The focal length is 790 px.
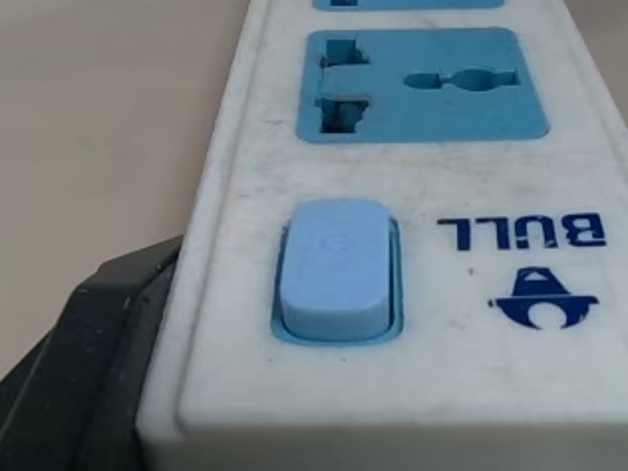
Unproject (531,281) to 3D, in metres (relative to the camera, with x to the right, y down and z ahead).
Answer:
(0.022, 0.005, 0.078)

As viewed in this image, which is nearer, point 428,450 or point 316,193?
point 428,450

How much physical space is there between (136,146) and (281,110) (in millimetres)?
62

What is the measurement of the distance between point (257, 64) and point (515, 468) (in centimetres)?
7.3

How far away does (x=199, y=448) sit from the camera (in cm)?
6.8

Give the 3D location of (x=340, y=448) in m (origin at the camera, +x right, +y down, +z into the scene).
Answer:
(0.002, 0.018, 0.068)

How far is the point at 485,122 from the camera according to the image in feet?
0.331

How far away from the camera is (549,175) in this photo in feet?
0.298

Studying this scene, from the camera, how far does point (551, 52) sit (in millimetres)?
117

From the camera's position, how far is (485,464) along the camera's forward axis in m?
0.069

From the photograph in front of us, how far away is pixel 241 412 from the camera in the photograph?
6.7cm

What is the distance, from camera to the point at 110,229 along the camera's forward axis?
13.9 cm

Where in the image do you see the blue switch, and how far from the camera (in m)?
(336, 277), 0.075 m

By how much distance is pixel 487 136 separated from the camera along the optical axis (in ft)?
0.323

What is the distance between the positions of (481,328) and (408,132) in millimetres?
35
